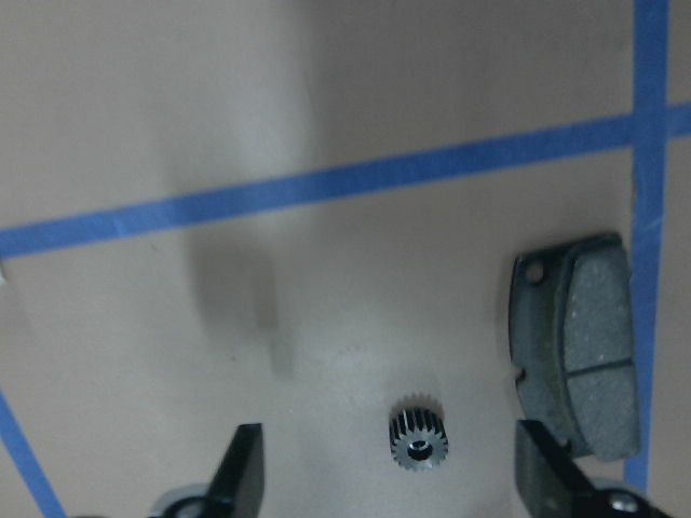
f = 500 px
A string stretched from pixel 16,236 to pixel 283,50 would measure 10.8 centimeters.
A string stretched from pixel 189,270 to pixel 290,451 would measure 8.5 centimeters.
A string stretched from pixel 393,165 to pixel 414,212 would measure 1.7 centimeters.
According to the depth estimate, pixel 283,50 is 14.7 centimeters from the camera.
